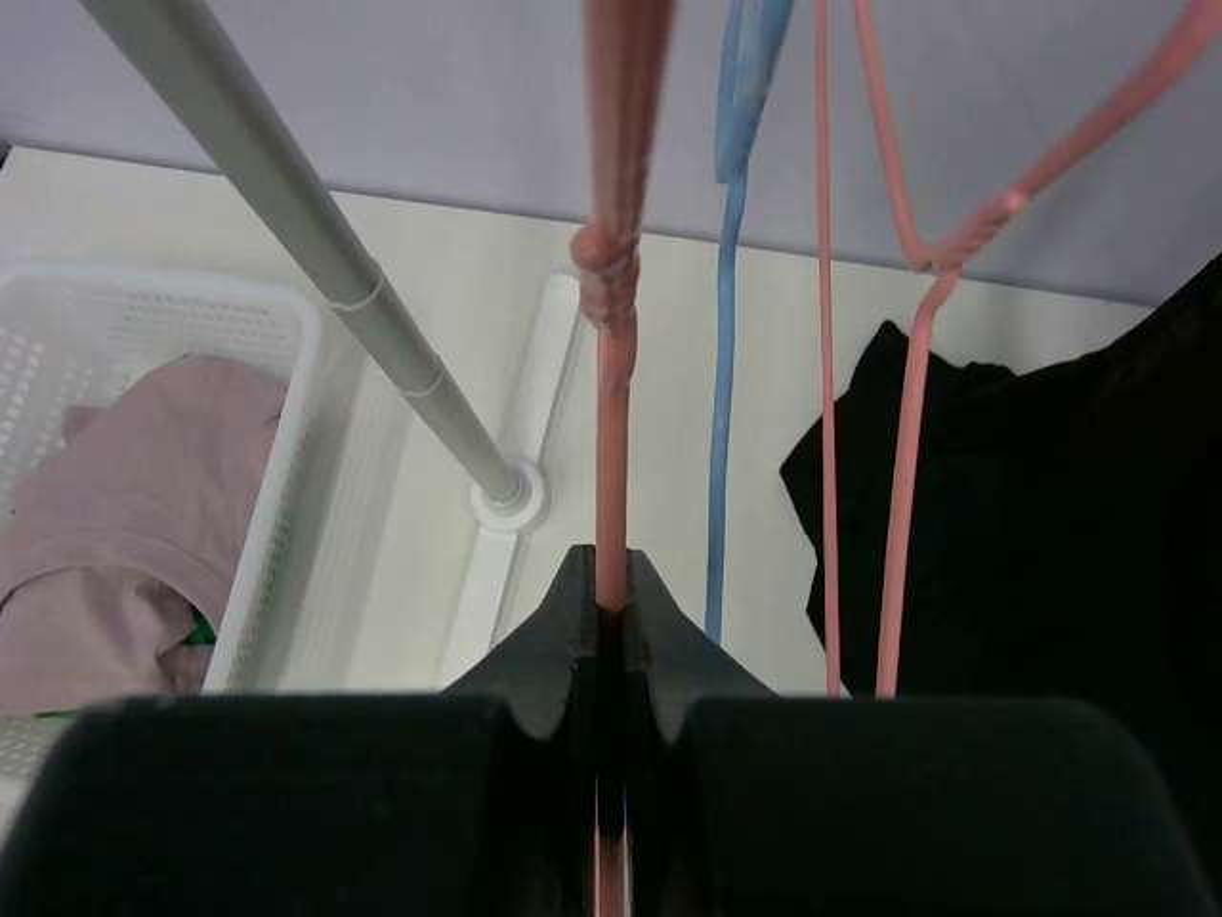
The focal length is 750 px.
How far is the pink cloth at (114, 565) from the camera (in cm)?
51.0
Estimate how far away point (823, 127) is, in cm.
46.1
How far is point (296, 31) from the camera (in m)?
0.487
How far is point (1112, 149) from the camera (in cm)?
45.1
